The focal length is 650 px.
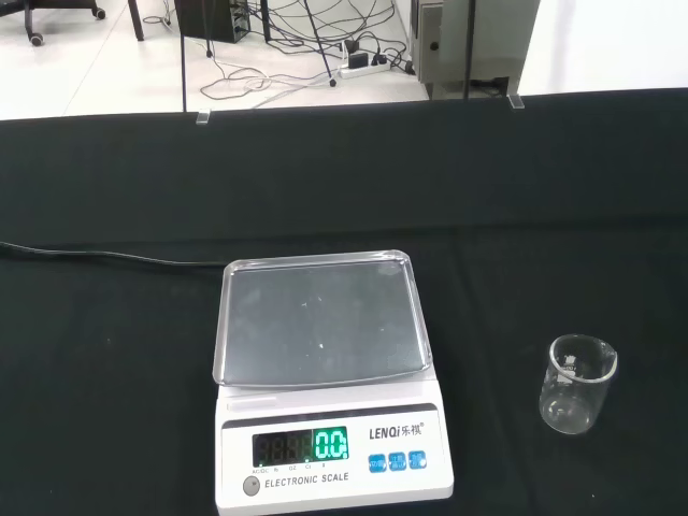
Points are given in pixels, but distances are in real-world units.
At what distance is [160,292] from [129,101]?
6.369 ft

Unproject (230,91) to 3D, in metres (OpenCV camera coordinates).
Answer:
(-0.445, -0.641, 2.521)

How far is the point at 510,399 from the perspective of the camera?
23.92 inches

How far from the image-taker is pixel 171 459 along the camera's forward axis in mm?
568

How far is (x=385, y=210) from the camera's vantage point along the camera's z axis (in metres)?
0.834

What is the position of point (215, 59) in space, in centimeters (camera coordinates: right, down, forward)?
(-54.5, -82.8, 273.7)

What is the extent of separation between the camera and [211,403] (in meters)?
0.611

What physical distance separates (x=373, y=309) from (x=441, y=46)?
1.708 metres

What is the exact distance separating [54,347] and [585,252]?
0.587 metres

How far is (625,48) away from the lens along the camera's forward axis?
1556 millimetres

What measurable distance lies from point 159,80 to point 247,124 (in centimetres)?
176.7

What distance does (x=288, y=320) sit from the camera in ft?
1.955

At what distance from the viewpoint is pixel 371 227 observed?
0.806 metres

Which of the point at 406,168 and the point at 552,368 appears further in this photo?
the point at 406,168

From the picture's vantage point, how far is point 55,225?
2.688 ft

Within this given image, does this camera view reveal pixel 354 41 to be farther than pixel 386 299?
Yes

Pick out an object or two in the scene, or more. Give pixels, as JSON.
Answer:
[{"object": "beaker", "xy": [579, 385]}]
